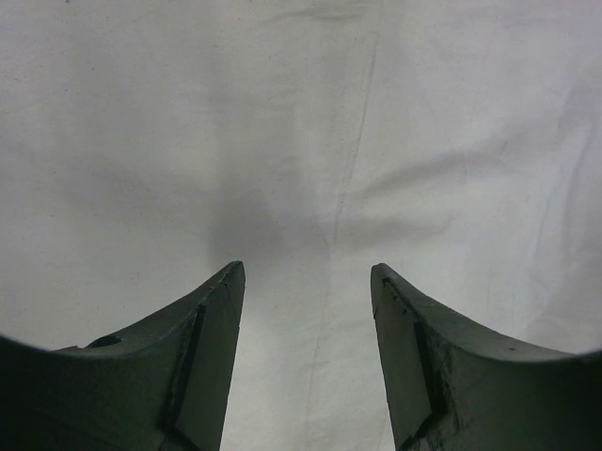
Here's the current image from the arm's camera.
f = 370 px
* **the cloth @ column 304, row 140 lateral position vs fingertips:** left 0.3 cm
* **the cloth offset from the gripper tips along pointing direction:** 8.4 cm
